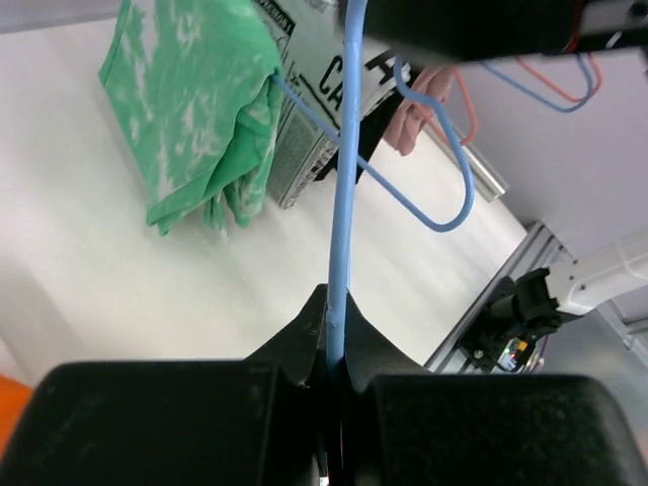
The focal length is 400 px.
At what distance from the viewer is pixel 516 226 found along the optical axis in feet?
2.702

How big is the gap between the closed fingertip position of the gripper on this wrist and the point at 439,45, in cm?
10.0

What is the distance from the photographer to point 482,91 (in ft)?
2.597

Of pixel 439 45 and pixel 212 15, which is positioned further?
pixel 212 15

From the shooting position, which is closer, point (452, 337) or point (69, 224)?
point (69, 224)

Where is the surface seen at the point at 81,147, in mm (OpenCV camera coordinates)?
(-314, -122, 496)

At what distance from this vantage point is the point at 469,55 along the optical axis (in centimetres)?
15.7

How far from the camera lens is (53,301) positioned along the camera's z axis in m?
0.415

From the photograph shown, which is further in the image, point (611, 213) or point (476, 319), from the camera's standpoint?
point (611, 213)

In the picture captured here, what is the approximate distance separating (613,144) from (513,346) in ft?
1.323

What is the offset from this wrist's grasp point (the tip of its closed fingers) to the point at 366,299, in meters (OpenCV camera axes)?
(0.054, 0.063, 0.438)

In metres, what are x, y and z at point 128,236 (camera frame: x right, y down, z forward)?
(-0.244, -0.009, 0.476)

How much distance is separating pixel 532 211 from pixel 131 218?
2.581ft

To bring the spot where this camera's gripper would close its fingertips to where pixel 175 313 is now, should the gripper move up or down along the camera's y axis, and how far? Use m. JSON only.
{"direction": "down", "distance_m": 0.063}

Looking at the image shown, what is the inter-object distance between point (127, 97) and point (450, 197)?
572mm

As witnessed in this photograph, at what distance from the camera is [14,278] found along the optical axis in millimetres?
409

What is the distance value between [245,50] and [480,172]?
62.8 cm

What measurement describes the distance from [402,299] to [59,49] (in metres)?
0.609

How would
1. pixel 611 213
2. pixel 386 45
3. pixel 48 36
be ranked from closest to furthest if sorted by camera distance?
pixel 386 45, pixel 48 36, pixel 611 213

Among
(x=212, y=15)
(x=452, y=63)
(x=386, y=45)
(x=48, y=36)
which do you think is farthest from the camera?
(x=48, y=36)

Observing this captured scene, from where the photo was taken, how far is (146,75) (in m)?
0.407

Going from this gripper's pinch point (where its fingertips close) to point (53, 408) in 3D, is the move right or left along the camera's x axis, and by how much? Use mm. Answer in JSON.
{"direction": "left", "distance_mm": 23}

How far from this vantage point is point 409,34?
0.424 feet

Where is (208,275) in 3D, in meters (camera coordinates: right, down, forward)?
(-0.153, 0.041, 0.499)

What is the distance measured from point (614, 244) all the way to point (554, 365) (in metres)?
0.306

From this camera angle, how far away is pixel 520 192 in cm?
85.4

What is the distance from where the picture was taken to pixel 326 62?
1.203 ft
